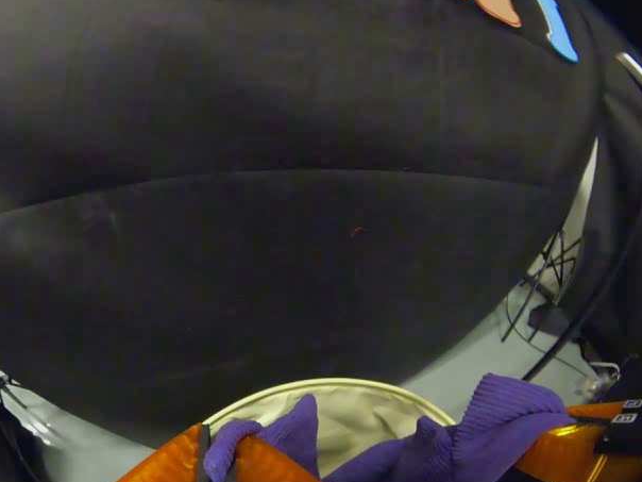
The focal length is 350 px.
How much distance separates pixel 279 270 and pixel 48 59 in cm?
42.1

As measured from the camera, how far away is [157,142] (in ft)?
1.048

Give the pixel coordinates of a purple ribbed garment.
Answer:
(442, 458)

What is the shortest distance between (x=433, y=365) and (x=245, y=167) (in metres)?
0.842

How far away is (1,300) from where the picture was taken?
0.288 metres

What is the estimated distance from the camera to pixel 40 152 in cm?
26.0

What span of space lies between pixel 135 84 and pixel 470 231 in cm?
54.7

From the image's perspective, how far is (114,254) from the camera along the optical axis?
1.147ft

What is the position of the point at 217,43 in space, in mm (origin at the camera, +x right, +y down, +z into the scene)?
(-87, -242, 292)

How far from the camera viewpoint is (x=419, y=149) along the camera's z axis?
45.2 cm

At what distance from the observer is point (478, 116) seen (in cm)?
45.6

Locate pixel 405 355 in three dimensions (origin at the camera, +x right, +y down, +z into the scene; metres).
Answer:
(0.211, 0.289, 0.739)

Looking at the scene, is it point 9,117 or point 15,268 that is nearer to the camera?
point 9,117

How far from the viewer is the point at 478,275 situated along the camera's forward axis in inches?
24.75

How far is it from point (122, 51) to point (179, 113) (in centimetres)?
10.2

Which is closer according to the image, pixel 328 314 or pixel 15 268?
pixel 15 268

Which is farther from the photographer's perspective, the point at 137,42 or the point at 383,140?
the point at 383,140

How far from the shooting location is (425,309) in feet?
2.112
